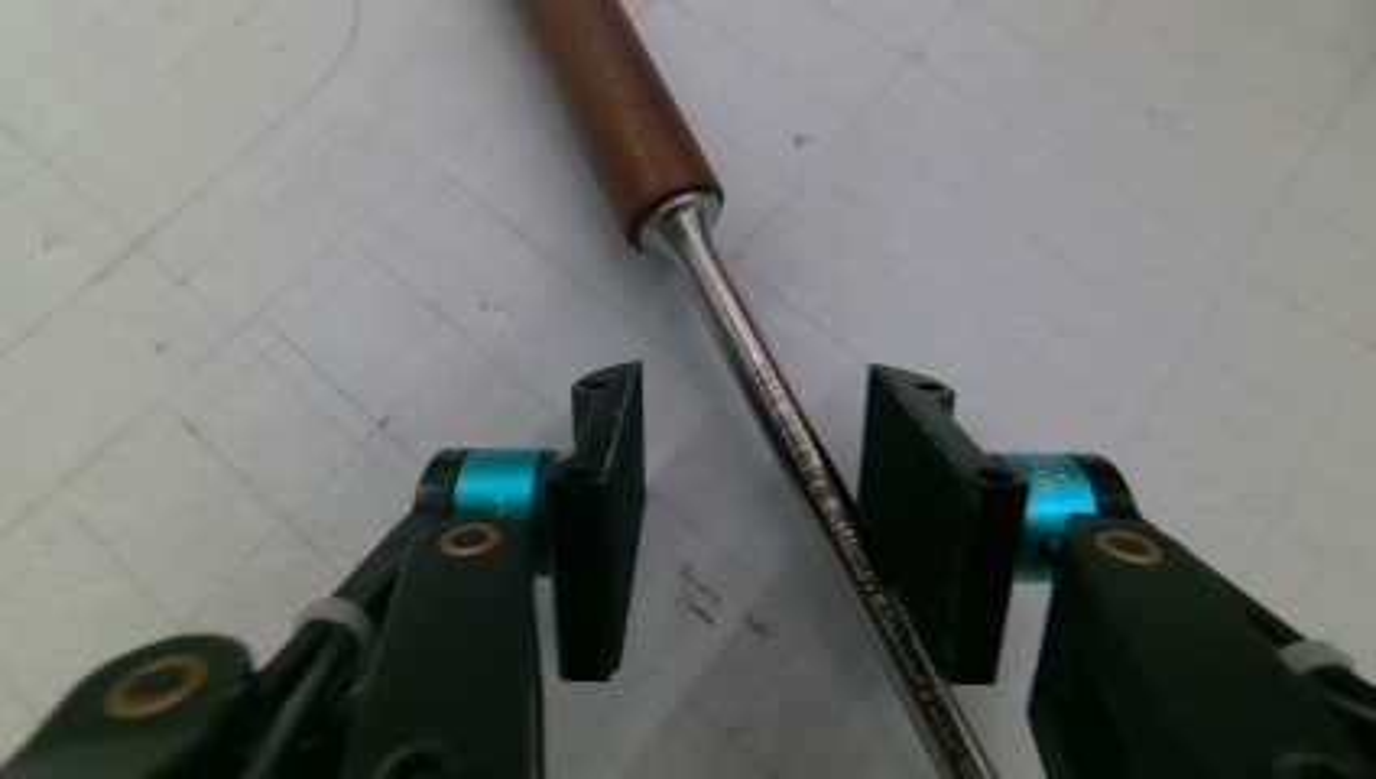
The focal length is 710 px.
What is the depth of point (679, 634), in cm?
10.4
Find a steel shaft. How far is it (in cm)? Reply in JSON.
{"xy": [812, 488], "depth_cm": 8.7}
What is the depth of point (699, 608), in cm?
10.5
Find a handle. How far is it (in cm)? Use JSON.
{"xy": [627, 98], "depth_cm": 11.0}
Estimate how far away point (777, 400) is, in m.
0.101
